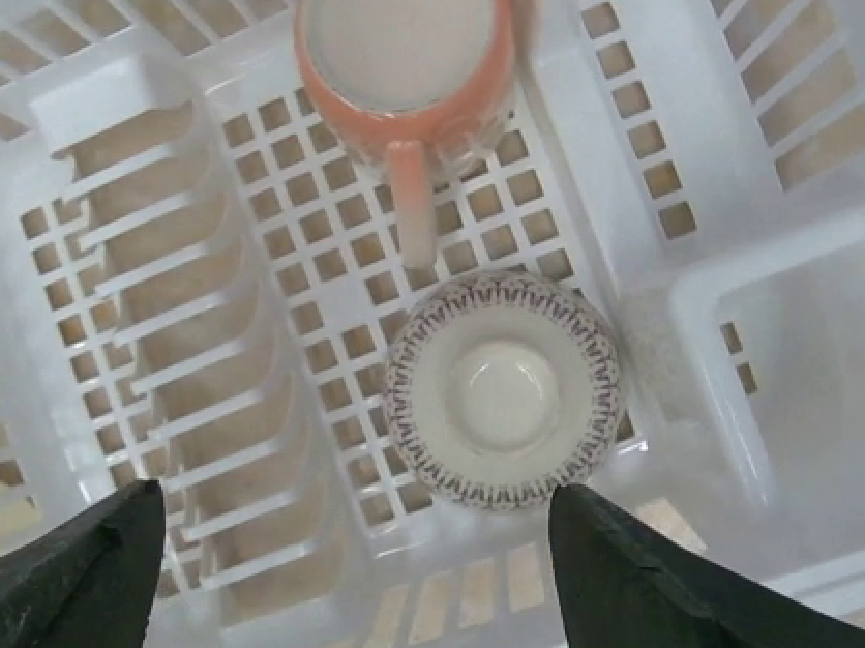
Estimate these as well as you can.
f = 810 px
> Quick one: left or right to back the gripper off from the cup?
left
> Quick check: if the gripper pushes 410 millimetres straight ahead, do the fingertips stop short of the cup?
no
